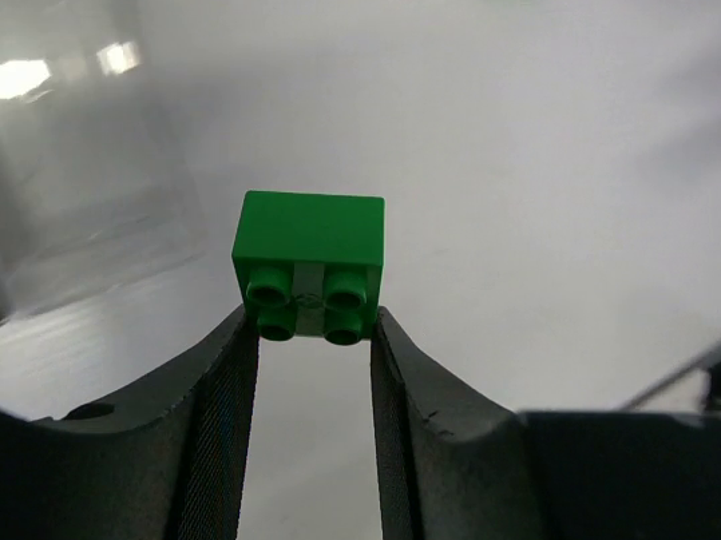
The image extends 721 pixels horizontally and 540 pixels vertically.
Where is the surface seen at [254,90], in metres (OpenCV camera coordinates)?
(-0.058, -0.099, 0.283)

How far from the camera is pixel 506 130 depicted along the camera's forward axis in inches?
14.92

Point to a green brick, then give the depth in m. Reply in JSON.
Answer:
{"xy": [311, 241], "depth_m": 0.109}

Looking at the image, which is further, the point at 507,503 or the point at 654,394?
the point at 654,394

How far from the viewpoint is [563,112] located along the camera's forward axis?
1.322ft

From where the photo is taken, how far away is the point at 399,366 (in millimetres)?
98

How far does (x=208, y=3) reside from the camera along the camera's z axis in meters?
0.26

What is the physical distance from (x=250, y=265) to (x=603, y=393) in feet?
1.67

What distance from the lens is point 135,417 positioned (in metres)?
0.07

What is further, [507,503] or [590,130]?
[590,130]

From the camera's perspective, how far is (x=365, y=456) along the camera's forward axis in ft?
1.29

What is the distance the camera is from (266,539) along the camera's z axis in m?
0.37

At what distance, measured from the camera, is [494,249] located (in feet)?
1.32

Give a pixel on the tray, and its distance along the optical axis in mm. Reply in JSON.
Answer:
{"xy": [56, 171], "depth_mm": 245}

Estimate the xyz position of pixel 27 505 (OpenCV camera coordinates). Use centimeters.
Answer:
(-2.8, 2.0, 4.3)

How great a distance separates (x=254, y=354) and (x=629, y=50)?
42.4 centimetres

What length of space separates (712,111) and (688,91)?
1.78 inches

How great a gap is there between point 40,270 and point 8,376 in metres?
0.06

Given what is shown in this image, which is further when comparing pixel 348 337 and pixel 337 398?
pixel 337 398
